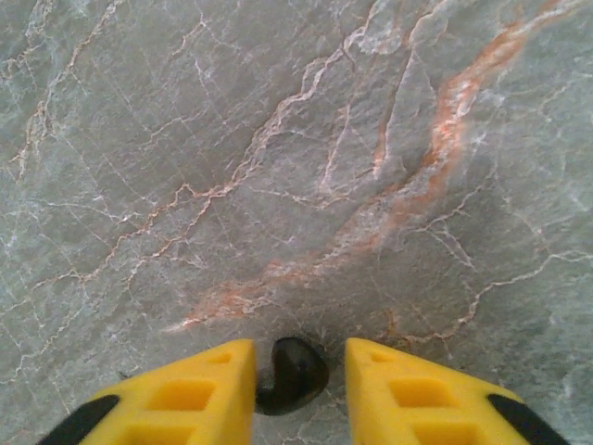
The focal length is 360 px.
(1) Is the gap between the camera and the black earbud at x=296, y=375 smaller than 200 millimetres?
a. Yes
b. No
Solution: a
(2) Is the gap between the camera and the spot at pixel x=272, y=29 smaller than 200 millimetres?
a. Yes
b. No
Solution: a
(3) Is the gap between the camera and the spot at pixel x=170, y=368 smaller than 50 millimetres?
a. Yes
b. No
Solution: b
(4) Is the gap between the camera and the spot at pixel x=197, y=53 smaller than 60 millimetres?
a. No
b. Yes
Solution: a
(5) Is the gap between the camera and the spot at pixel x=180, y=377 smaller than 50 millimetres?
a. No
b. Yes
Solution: a
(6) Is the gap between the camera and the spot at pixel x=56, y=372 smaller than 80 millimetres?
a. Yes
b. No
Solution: b
